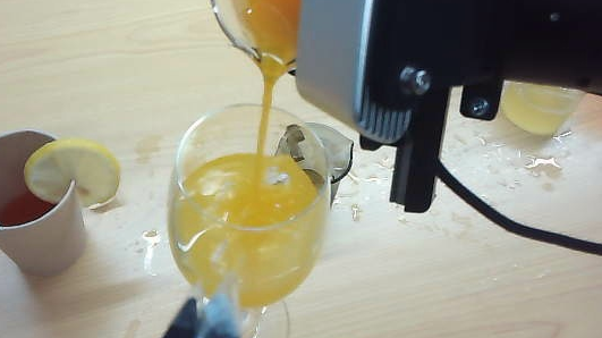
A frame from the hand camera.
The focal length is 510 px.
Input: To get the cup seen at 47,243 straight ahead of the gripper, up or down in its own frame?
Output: Down
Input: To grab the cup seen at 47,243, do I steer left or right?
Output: Left
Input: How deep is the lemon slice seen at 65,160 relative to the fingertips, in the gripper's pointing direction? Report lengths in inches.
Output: 8.0 in
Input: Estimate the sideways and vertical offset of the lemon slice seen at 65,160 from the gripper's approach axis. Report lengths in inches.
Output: 4.3 in to the left, 4.1 in down
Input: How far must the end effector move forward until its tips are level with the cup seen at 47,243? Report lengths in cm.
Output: 18.9 cm
